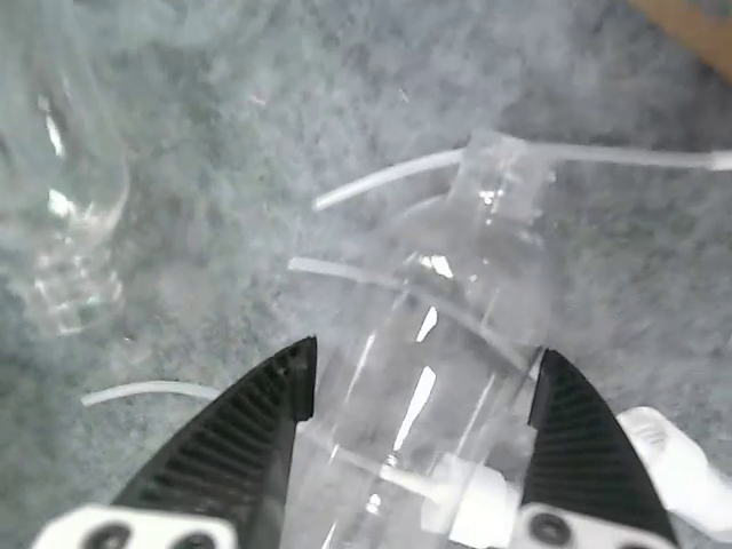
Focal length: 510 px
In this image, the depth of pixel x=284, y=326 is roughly 14.6 cm.
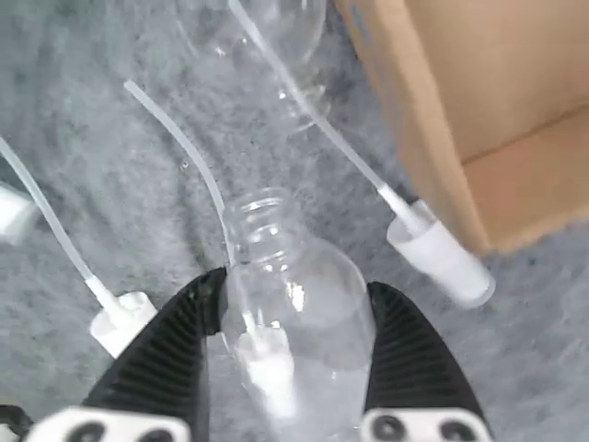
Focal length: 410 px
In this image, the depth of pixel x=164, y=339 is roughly 10.0 cm.
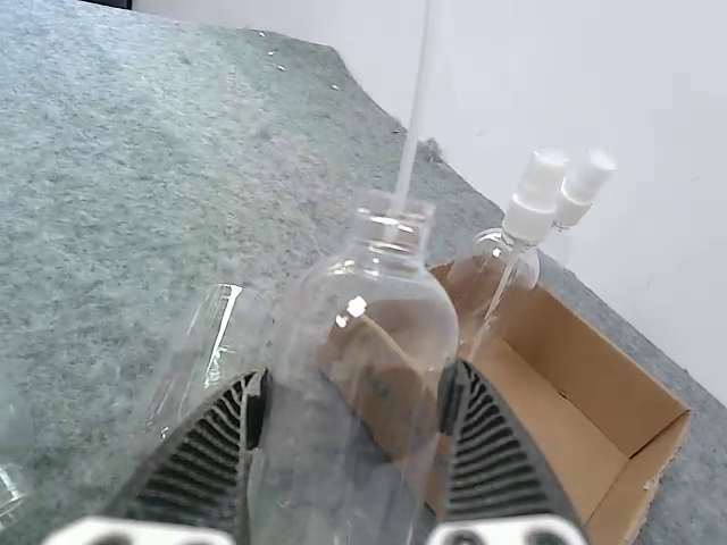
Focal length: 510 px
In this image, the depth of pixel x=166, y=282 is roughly 28.9 cm.
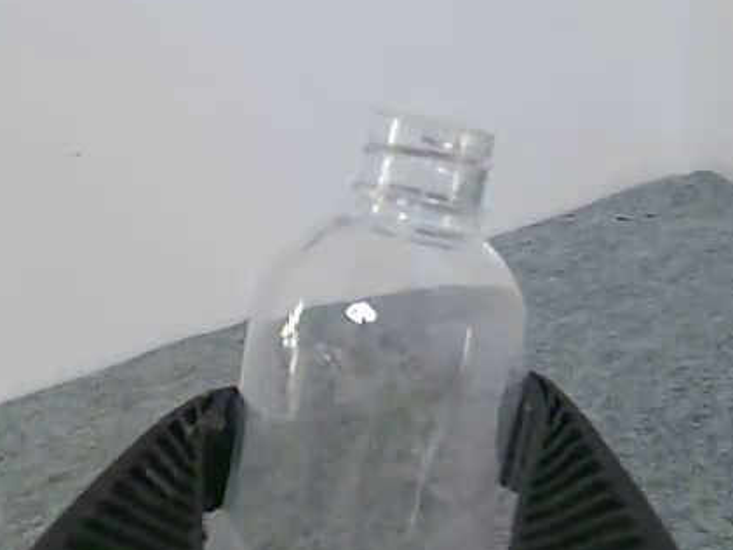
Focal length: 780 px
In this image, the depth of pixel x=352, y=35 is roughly 48.5 cm.
